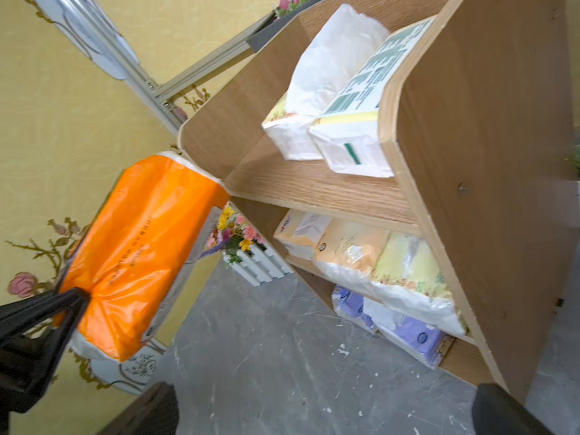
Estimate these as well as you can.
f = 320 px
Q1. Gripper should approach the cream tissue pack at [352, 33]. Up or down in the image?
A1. up

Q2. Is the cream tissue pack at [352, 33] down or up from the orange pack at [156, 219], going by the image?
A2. up

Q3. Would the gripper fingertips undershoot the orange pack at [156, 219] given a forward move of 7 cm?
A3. yes

